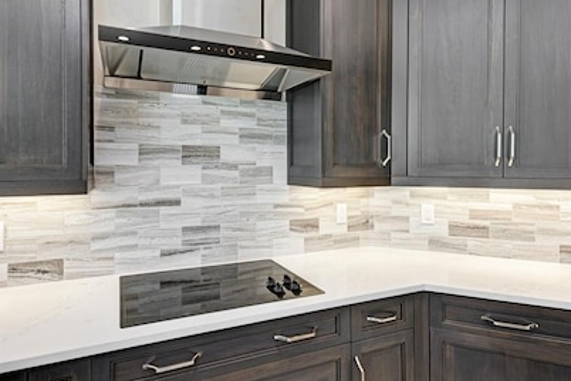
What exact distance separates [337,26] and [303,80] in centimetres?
33

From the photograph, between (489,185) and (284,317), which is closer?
(284,317)

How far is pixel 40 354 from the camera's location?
128 centimetres

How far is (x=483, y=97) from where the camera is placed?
2362 millimetres

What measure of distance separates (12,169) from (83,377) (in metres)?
0.68

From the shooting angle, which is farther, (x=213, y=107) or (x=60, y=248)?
(x=213, y=107)

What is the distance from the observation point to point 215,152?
7.86 feet

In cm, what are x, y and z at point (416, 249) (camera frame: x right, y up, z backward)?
(75, -33, -290)

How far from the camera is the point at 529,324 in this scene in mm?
1945

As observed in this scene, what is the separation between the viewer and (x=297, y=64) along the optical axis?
80.4 inches

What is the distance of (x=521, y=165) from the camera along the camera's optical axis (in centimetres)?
230

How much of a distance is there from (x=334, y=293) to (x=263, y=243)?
72cm

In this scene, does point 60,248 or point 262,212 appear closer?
point 60,248

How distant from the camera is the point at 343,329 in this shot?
191cm

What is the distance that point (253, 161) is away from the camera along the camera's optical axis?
2.52 meters

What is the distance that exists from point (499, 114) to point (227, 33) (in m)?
1.31

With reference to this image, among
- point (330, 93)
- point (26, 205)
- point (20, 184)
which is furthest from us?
point (330, 93)

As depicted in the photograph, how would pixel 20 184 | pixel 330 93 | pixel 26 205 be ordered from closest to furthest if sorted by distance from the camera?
pixel 20 184, pixel 26 205, pixel 330 93

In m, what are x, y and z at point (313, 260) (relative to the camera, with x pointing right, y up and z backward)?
(0.14, -0.36, -2.57)

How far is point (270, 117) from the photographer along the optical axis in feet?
8.43

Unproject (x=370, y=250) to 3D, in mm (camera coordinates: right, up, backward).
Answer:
(479, -341, -2867)

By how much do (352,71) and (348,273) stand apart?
975 millimetres

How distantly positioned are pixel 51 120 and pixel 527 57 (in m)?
2.02
